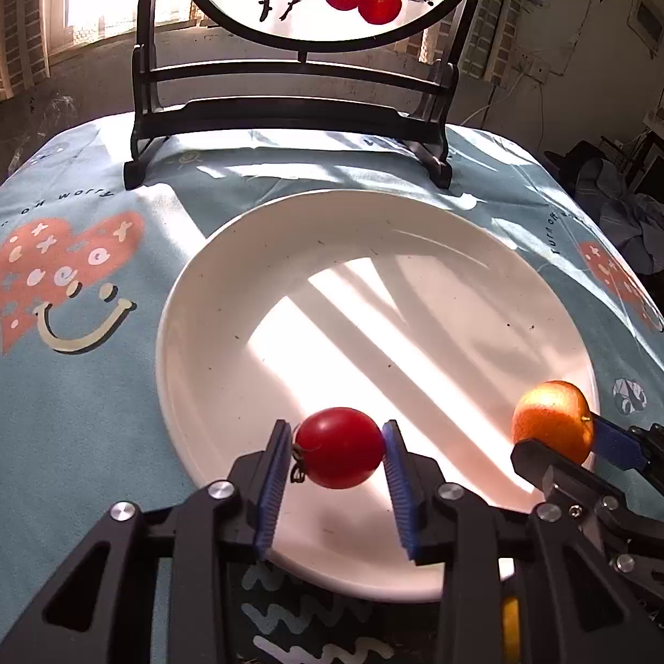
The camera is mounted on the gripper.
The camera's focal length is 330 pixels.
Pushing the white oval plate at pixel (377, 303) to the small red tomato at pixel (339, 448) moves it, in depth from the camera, closer
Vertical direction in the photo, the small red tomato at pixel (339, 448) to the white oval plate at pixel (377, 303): up.
